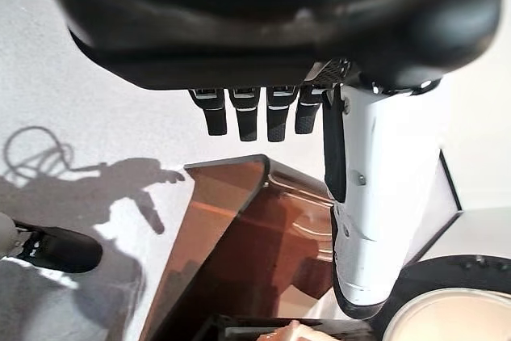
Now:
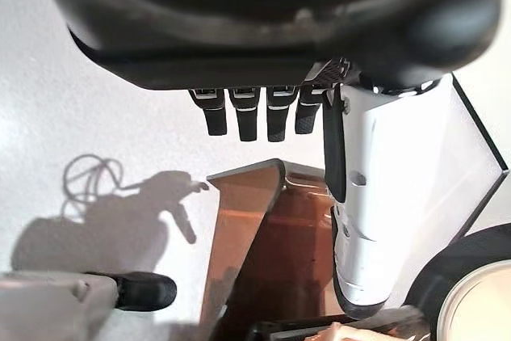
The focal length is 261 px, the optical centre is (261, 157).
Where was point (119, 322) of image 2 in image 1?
[63, 300]
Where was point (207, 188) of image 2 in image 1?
[183, 179]
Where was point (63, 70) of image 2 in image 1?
[52, 29]
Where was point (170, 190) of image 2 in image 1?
[143, 173]
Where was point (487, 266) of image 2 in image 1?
[434, 291]
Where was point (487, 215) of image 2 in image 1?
[439, 248]
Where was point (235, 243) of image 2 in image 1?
[200, 237]
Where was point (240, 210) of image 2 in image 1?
[211, 205]
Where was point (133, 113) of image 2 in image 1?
[119, 88]
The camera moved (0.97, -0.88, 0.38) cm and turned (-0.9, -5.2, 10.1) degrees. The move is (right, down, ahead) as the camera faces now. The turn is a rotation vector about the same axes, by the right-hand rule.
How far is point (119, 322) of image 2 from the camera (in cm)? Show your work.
Match in image 1: (63, 300)
Lens distortion: small
With the camera's turn undone = (63, 300) rotated by (0.9, 5.2, -10.1) degrees = (125, 315)
Disparity in y = 315 - 322 = -7 px, too small to triangulate
Depth: about 46.5 cm
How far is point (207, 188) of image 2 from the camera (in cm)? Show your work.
Match in image 1: (183, 179)
Lens distortion: small
With the camera's turn undone = (183, 179) rotated by (0.9, 5.2, -10.1) degrees = (213, 185)
Disparity in x = 213 - 207 = 6 px, too small to triangulate
Depth: about 62.2 cm
